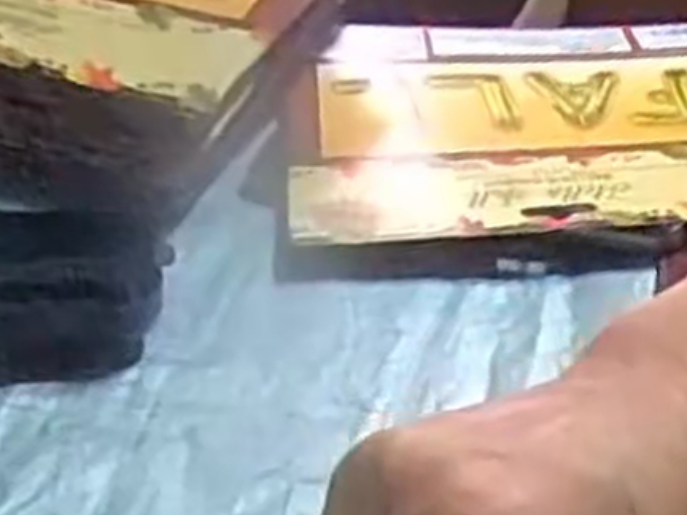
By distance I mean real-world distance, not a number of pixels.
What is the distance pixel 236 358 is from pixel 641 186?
0.539 feet

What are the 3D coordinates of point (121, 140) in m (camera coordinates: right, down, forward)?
(-0.076, -0.041, 0.451)

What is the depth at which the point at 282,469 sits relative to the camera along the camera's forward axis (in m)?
0.366

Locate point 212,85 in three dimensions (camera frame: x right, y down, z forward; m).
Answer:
(-0.044, -0.060, 0.436)

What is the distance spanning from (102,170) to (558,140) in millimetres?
171

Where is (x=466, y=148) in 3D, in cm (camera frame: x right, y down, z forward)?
(4.8, -4.3, 47.3)

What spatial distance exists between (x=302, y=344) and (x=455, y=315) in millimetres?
53

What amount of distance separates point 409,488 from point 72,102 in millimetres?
243

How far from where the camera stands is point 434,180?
0.459 meters

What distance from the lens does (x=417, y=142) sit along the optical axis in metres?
0.480

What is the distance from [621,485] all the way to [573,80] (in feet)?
0.949

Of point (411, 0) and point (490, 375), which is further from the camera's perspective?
point (411, 0)

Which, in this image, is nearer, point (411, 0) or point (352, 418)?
point (352, 418)

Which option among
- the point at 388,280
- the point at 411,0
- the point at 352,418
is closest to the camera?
the point at 352,418

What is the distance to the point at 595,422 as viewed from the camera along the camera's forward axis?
0.912ft

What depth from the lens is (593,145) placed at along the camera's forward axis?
0.471 m

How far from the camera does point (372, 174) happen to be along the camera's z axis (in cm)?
46.3

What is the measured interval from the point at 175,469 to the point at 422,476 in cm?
13.1

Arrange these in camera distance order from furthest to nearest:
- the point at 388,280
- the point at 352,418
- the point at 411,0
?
the point at 411,0, the point at 388,280, the point at 352,418

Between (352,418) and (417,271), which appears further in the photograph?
(417,271)

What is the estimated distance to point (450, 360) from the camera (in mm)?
406

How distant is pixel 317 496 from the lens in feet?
1.174

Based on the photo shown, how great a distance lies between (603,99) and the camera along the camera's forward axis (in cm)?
50.2
